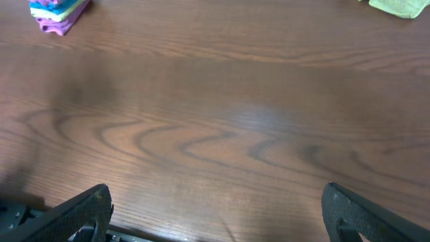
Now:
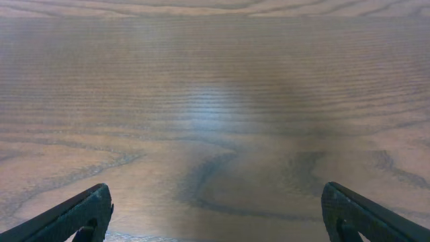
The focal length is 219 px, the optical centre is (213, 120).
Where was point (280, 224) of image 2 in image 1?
[292, 173]
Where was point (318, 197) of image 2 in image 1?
[312, 166]
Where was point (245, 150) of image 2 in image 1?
[281, 139]
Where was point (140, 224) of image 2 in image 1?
[232, 162]
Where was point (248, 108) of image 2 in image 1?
[286, 119]
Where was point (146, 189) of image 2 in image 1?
[234, 149]
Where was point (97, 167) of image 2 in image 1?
[214, 136]
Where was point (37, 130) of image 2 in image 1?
[188, 116]
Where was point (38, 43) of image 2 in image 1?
[184, 72]
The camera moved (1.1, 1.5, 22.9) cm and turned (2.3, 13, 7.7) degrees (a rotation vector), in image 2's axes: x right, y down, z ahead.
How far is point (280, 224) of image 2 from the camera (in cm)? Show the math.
Same point in image 1: (292, 173)
Lens distortion: small
Without the rotation = (292, 173) rotated by (-2.3, -13, -7.7) degrees = (246, 172)
Shift in y = 172 − 224 = -52 px
Pixels from centre = 172 − 120 = 52 px
Depth = (focal length × move down − pixels from centre × move ahead) ÷ shift = (219 × 1.5 − 52 × 22.9) ÷ (-52) = (328.5 − 1190.8) ÷ (-52) = -862.3 ÷ (-52) = 16.6 cm
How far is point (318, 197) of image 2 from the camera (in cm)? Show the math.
Same point in image 1: (312, 166)
Lens distortion: small
Without the rotation = (312, 166) rotated by (-2.3, -13, -7.7) degrees = (263, 162)
Shift in x = 263 − 318 = -55 px
Pixels from centre = 263 − 213 = 50 px
Depth = (focal length × move right − pixels from centre × move ahead) ÷ shift = (219 × 1.1 − 50 × 22.9) ÷ (-55) = (240.9 − 1145) ÷ (-55) = -904.1 ÷ (-55) = 16.4 cm
